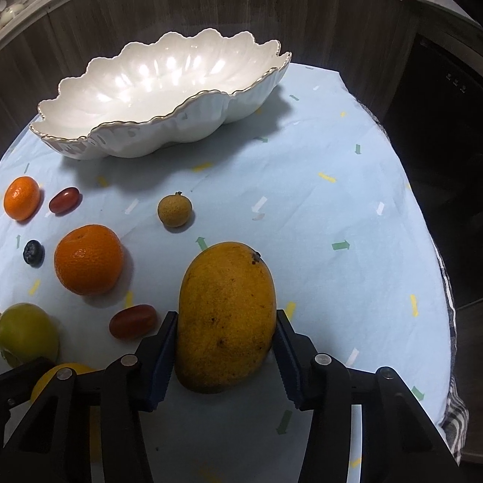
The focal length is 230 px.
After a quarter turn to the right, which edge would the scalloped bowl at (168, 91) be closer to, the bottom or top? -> top
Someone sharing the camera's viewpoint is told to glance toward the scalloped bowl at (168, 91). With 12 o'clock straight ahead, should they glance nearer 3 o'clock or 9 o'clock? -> 9 o'clock
